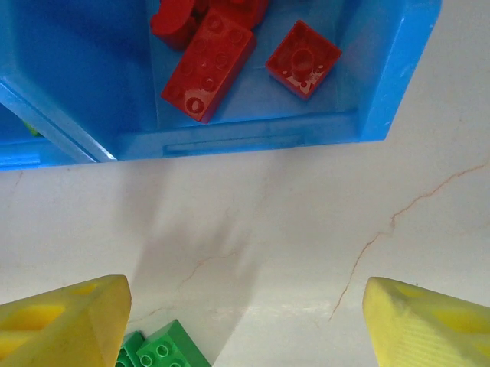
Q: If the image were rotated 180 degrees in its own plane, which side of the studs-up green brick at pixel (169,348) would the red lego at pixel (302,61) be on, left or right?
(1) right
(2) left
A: 2
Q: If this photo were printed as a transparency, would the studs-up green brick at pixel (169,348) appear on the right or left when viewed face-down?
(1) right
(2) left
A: 1
